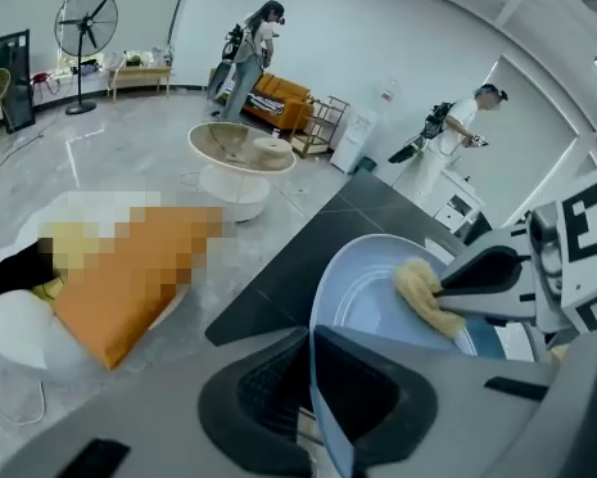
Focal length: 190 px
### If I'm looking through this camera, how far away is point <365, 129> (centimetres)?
205 cm

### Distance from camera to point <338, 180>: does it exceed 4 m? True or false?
false

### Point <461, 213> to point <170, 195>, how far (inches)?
110 in

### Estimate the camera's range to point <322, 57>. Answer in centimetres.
205 cm

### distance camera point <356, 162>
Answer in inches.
94 in

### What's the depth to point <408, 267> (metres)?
0.18 m

